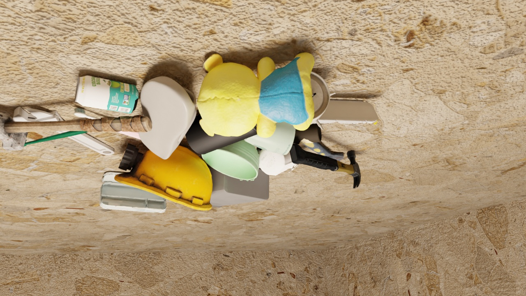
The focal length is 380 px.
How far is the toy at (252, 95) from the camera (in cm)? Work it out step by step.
Edge pixels: (197, 101), (313, 101)
True span: about 20.3 cm
Span in the image = 313 - 197 = 116 px
Distance from the camera = focal length * true span / span in the image = 380 * 20.3 / 116 = 66.5 cm
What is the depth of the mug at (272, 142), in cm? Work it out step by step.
Edge pixels: (244, 139), (289, 151)
True span: about 10.9 cm
Span in the image = sqrt((289 - 244)^2 + (151 - 139)^2) = 47 px
Distance from the camera = focal length * true span / span in the image = 380 * 10.9 / 47 = 88.1 cm
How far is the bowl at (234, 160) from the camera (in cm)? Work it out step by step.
Edge pixels: (202, 157), (259, 157)
True span: about 14.4 cm
Span in the image = 259 - 202 = 57 px
Distance from the camera = focal length * true span / span in the image = 380 * 14.4 / 57 = 96.0 cm
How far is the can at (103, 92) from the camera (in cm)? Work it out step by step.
Edge pixels: (77, 89), (137, 99)
True span: about 11.2 cm
Span in the image = sqrt((137 - 77)^2 + (99 - 89)^2) = 61 px
Distance from the camera = focal length * true span / span in the image = 380 * 11.2 / 61 = 69.8 cm
